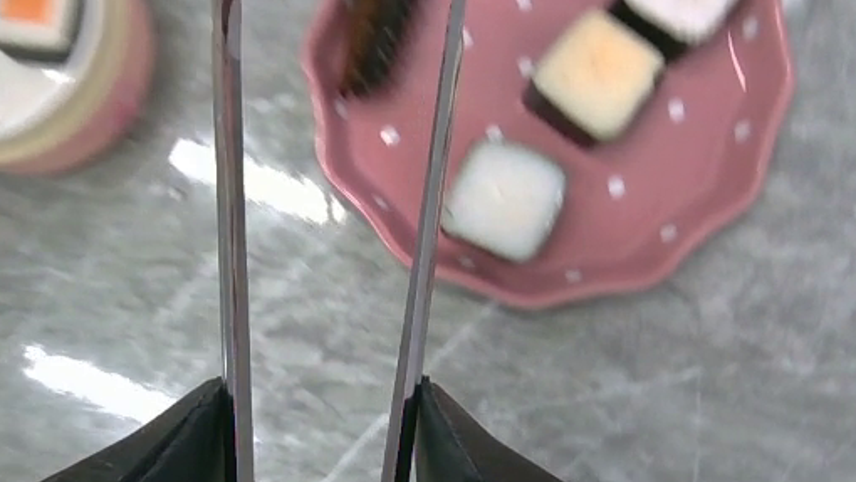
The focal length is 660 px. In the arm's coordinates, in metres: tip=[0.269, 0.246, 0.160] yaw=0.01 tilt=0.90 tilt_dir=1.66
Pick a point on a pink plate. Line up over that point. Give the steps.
Pink plate: pixel (709, 170)
Where the gripper would land: (370, 365)
Offset right in the picture ≈ 0.144 m
Offset up in the picture ≈ 0.082 m
Picture right, in the arm's axes = (cos(yaw), sin(yaw)) = (cos(0.01), sin(0.01)) = (1.000, 0.010)
Picture up, in the arm's axes = (-sin(yaw), cos(yaw)) = (-0.010, 1.000)
Move = offset right × picture right + offset up × picture up = 0.144 × (1.000, 0.010) + 0.082 × (-0.010, 1.000) = (0.143, 0.083) m
New position = tip + move = (0.269, 0.246) + (0.143, 0.083) = (0.412, 0.329) m
Distance to move = √(0.143² + 0.083²) = 0.165 m
Lined up before moving (within 0.02 m)? 0.165 ≥ 0.02, so no
